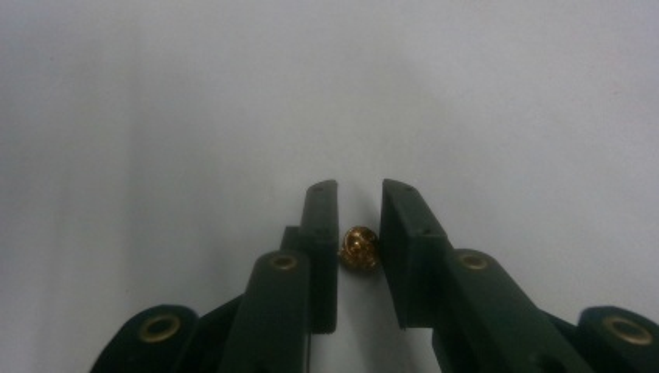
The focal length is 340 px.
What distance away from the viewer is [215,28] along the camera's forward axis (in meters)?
0.17

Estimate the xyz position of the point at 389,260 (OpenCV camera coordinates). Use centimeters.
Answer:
(1.5, 1.8, 8.4)

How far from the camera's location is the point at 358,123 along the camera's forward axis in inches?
5.36

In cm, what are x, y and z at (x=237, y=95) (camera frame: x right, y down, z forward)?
(-3.9, -4.0, 14.5)

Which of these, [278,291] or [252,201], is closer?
[278,291]

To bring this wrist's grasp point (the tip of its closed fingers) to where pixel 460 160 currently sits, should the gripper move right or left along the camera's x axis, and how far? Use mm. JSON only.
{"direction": "right", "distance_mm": 40}

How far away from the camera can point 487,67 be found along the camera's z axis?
0.15m

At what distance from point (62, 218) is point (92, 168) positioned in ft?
0.07

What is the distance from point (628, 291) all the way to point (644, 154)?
0.06 meters

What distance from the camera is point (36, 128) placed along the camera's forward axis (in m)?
0.14

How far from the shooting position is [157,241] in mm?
110

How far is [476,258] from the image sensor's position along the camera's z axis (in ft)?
0.20

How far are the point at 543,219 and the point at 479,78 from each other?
0.228ft

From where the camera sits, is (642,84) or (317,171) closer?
(317,171)

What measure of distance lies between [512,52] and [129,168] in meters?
0.17

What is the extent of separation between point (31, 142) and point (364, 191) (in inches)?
5.24

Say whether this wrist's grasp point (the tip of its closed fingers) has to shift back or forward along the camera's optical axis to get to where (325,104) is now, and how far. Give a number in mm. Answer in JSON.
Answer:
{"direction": "forward", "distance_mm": 29}

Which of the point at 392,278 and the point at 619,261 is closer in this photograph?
the point at 392,278

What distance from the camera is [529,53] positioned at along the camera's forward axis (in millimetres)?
157

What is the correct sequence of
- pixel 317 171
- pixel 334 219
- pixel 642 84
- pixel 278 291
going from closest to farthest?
pixel 278 291
pixel 334 219
pixel 317 171
pixel 642 84

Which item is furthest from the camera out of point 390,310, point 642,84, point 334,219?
point 642,84

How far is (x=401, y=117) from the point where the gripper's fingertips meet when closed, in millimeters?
49

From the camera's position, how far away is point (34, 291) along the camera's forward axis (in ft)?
0.34

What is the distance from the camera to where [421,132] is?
0.13 meters

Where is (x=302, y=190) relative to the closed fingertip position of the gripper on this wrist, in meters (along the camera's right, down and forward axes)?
(-0.018, -0.007, 0.008)

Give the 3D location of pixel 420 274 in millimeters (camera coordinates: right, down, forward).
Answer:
(19, 18, 69)

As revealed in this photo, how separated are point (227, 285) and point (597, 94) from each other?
166 mm
